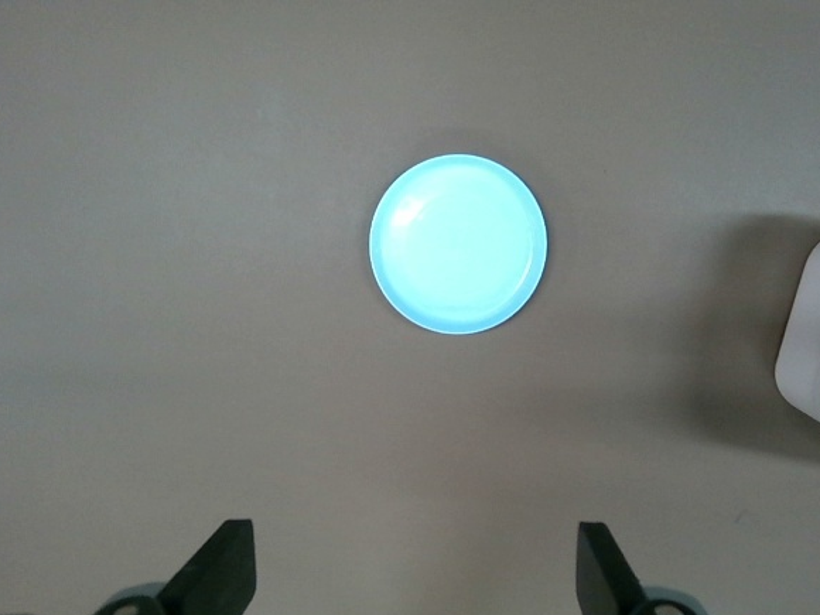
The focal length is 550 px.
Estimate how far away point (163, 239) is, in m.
0.606
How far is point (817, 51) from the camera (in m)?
0.537
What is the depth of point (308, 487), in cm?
64.8
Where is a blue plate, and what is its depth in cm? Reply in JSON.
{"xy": [460, 226], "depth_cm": 58.0}
